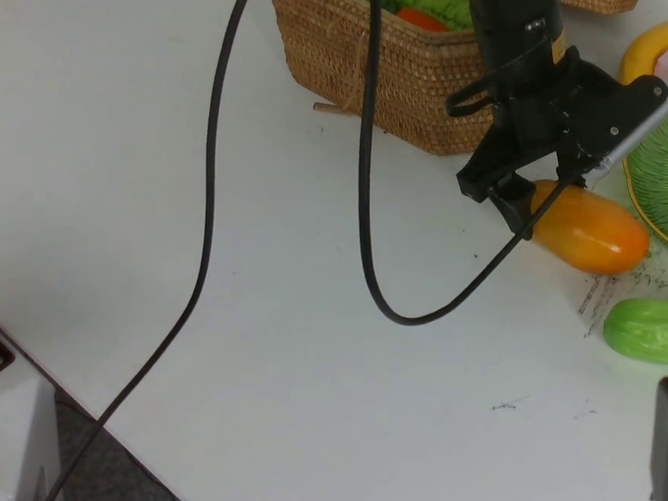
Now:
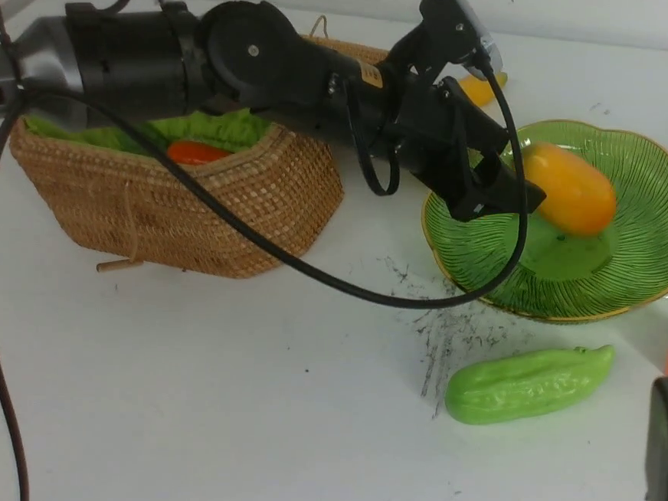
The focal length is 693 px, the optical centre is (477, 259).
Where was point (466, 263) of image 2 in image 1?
[654, 201]
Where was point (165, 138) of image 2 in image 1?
[397, 2]
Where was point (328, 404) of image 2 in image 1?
[489, 292]
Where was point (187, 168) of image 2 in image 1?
[422, 32]
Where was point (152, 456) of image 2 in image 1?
[324, 289]
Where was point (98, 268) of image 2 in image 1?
[315, 107]
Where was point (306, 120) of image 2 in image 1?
moved
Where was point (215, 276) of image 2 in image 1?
[411, 146]
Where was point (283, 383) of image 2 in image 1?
[452, 261]
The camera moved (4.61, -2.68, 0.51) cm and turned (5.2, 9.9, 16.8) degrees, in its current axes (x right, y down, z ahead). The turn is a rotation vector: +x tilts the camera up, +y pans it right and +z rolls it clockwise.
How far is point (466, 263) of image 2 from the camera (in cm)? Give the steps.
In image 1: (654, 201)
Lens distortion: small
With the camera's turn undone = (654, 201) rotated by (-5.2, -9.9, -16.8) degrees = (517, 234)
Shift in x = 517 − 466 = 51 px
Pixels from centre = 517 − 477 = 40 px
Depth = (focal length × move right − pixels from centre × move ahead) ÷ shift = (693 × 4.61 − 40 × 0.51) ÷ 51 = (3194.73 − 20.4) ÷ 51 = 3174.33 ÷ 51 = 62.2 cm
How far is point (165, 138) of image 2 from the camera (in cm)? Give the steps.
In image 1: (397, 2)
Lens distortion: small
With the camera's turn undone = (397, 2) rotated by (-5.2, -9.9, -16.8) degrees = (213, 113)
Shift in x = 213 − 165 = 48 px
Pixels from centre = 213 − 477 = -264 px
Depth = (focal length × move right − pixels from centre × move ahead) ÷ shift = (693 × 4.61 − (-264) × 0.51) ÷ 48 = (3194.73 − (-134.64)) ÷ 48 = 3329.37 ÷ 48 = 69.4 cm
